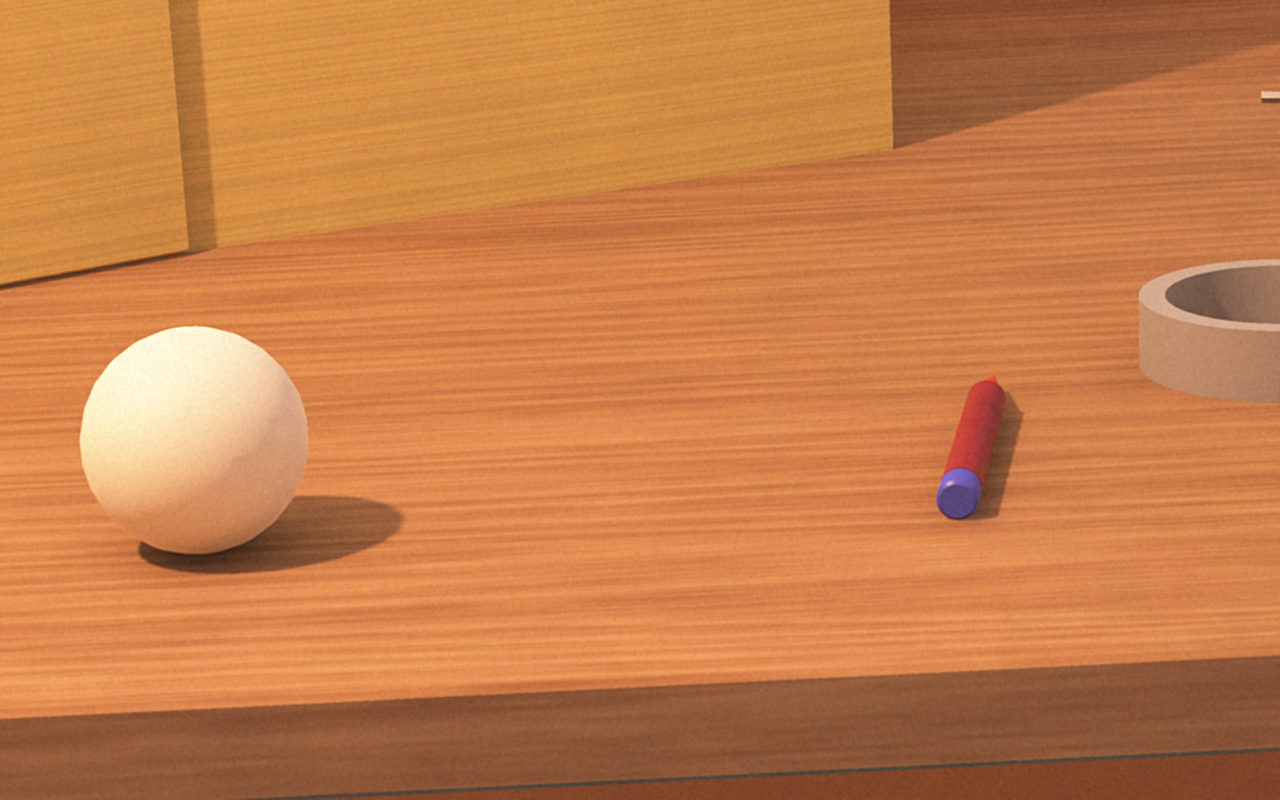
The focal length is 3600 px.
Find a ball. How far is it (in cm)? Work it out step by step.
Pixel: (194, 440)
Edges: (80, 440), (307, 440)
Span in the image = 307 - 80 = 227 px
Physical span ≈ 6.5 cm
Depth = focal length * physical span / span in the image = 3600 * 6.5 / 227 = 103.1 cm
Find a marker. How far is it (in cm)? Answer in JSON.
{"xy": [971, 450], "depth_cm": 108.5}
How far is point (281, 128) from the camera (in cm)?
143.1
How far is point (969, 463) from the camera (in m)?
1.073
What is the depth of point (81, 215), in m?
1.392
